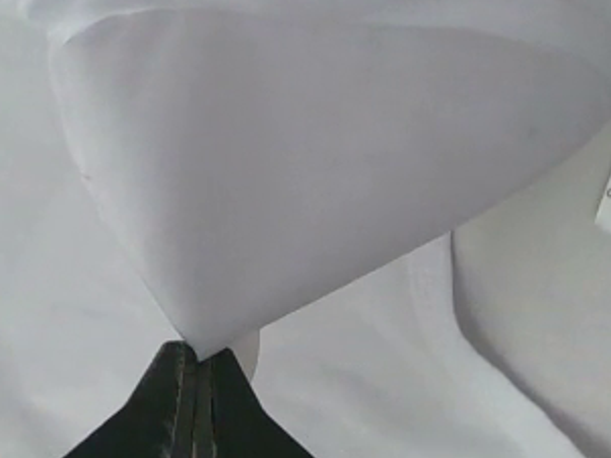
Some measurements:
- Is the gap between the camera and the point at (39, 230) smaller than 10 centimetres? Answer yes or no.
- no
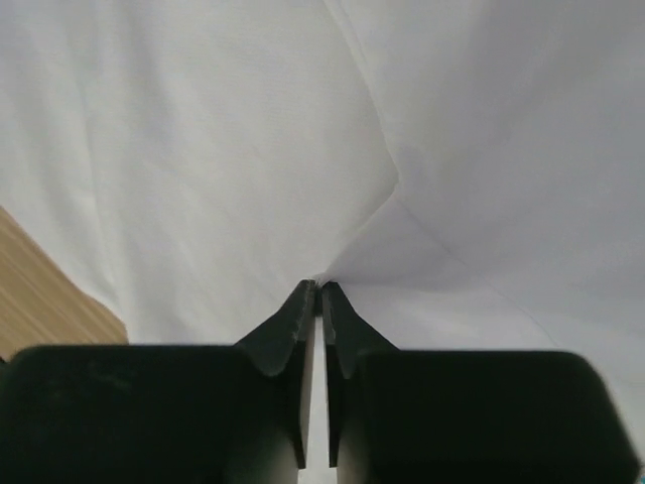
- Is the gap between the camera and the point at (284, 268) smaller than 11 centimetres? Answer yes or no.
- no
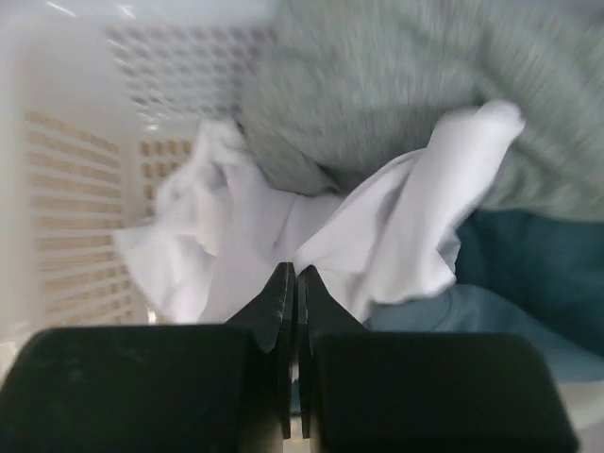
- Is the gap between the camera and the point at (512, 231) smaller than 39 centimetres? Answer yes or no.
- yes
